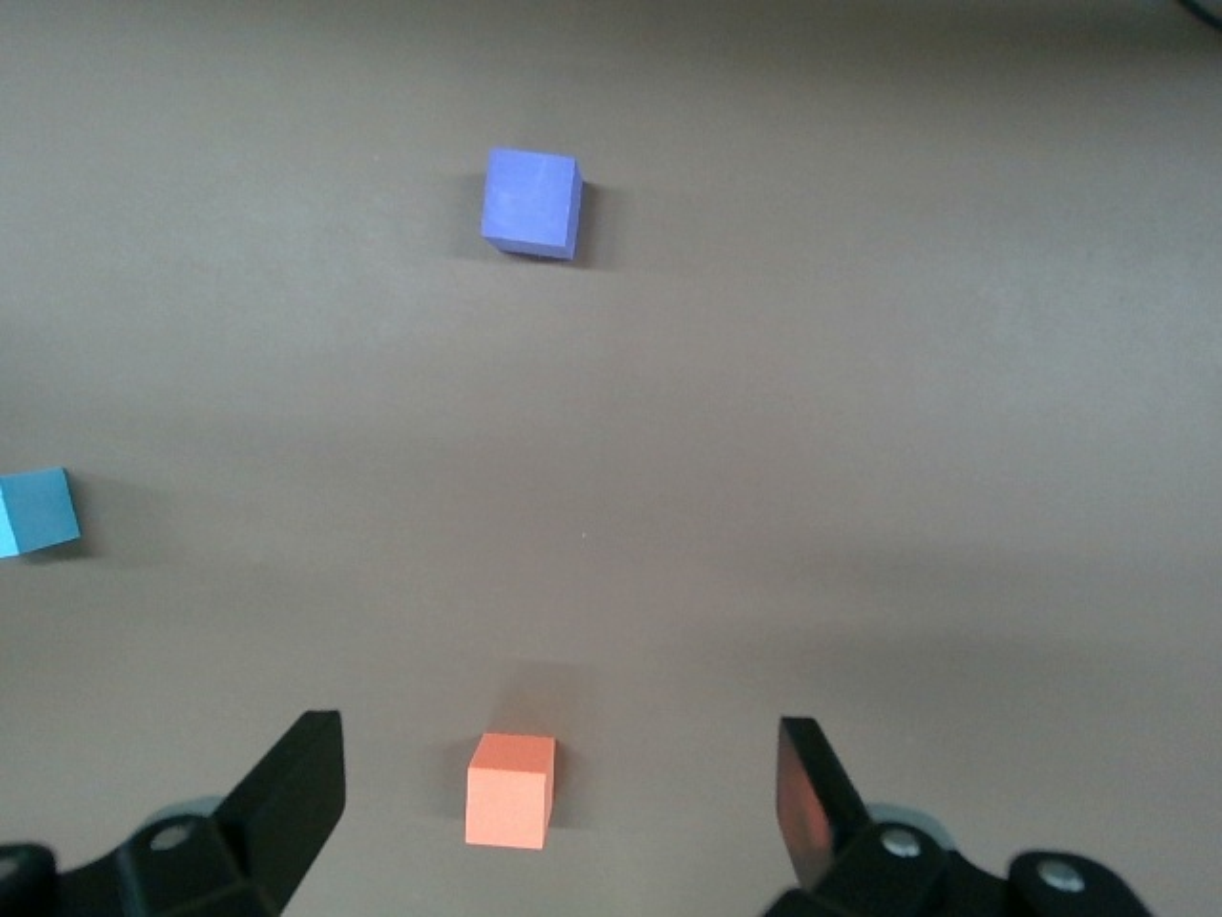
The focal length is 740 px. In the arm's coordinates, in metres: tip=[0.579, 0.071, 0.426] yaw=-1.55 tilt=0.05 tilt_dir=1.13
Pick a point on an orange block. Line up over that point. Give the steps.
Orange block: at (510, 772)
Spot straight below the gripper: (619, 486)
Gap right in the image ≈ -0.085 m
Gap up in the image ≈ -0.213 m
Image right, in the arm's axes = (cos(yaw), sin(yaw)) = (cos(-1.55), sin(-1.55)) = (0.021, -1.000)
Image up, in the arm's axes = (-sin(yaw), cos(yaw)) = (1.000, 0.021)
Move = gap right × image right + gap up × image up = -0.085 × (0.021, -1.000) + (-0.213) × (1.000, 0.021) = (-0.215, 0.081) m
Goal = tip + move = (0.579, 0.071) + (-0.215, 0.081) = (0.364, 0.152) m
Distance to move = √((-0.215)² + 0.081²) = 0.230 m
Lined up before moving (within 0.02 m)? 0.230 ≥ 0.02, so no
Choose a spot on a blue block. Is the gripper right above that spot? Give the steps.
Blue block: at (531, 191)
Spot straight below the gripper: (619, 486)
Gap right in the image ≈ -0.056 m
Gap up in the image ≈ 0.209 m
Image right, in the arm's axes = (cos(yaw), sin(yaw)) = (cos(-1.55), sin(-1.55)) = (0.021, -1.000)
Image up, in the arm's axes = (-sin(yaw), cos(yaw)) = (1.000, 0.021)
Move = gap right × image right + gap up × image up = -0.056 × (0.021, -1.000) + 0.209 × (1.000, 0.021) = (0.208, 0.060) m
Goal = tip + move = (0.579, 0.071) + (0.208, 0.060) = (0.787, 0.131) m
Distance to move = √(0.208² + 0.060²) = 0.216 m
Lined up (within 0.02 m)? 0.216 ≥ 0.02, so no
